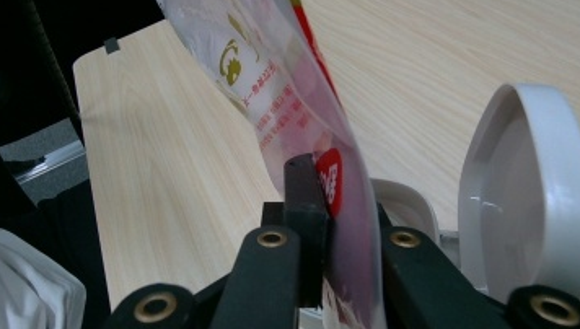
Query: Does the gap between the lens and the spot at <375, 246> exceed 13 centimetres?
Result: no
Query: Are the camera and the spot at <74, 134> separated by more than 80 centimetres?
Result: yes
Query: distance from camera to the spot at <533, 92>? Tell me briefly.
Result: Relative to the camera, the spot at <533, 92> sits at a depth of 10.4 centimetres.
